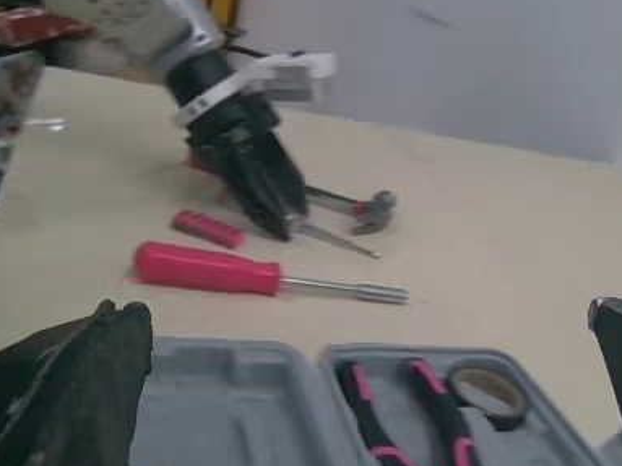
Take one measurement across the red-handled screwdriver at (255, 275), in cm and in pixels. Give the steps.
True span ≈ 17.3 cm
Edge pixels: (134, 260), (408, 294)
Span in the image = √((408 - 134)² + (294 - 260)²) = 276 px
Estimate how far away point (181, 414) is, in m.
0.264
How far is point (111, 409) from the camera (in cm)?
8.0
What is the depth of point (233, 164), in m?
0.436
